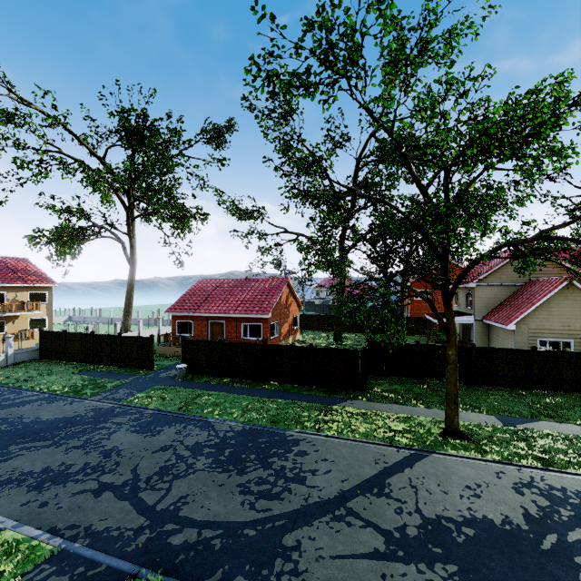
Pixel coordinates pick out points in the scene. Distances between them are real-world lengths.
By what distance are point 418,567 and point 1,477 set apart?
12.4m

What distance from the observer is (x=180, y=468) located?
9.72 metres

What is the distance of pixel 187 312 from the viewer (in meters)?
26.8

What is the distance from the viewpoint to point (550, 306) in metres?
19.5

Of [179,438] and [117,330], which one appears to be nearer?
[179,438]

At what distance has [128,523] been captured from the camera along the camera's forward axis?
24.5 feet

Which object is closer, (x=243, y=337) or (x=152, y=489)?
(x=152, y=489)

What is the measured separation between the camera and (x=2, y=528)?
7.29 meters

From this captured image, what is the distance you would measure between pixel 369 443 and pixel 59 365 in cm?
2361

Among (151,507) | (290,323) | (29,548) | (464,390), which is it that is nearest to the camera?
(29,548)

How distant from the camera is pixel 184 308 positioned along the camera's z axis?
27.3 meters

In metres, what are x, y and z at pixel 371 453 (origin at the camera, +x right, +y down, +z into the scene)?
(2.98, 5.98, 10.66)

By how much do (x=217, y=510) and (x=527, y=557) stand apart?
7.42m

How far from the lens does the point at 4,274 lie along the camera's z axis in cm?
3105

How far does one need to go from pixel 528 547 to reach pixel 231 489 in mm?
7542

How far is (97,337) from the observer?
2255 centimetres

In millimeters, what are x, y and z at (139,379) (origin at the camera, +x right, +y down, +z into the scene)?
(-9894, 5853, 19016)

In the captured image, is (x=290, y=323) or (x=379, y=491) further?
(x=290, y=323)

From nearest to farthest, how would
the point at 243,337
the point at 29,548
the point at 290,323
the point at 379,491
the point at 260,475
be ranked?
the point at 29,548, the point at 379,491, the point at 260,475, the point at 243,337, the point at 290,323

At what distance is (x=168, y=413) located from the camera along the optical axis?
46.5 feet

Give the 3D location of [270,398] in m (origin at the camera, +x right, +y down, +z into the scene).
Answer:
(-1.10, 5.86, 15.70)

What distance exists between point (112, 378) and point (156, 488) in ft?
43.5

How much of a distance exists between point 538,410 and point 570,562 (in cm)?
958
